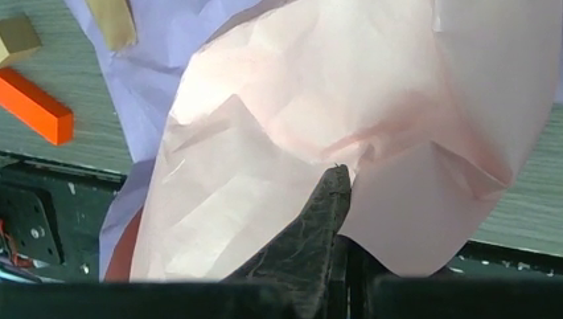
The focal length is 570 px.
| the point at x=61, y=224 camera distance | 50.2 centimeters |
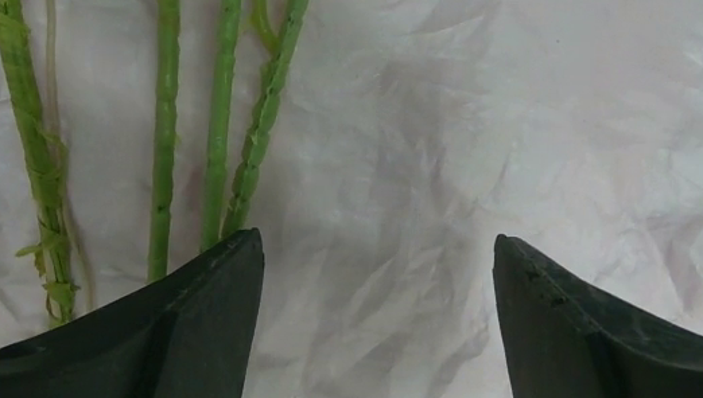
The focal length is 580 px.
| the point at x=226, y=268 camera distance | 12.2 centimeters |
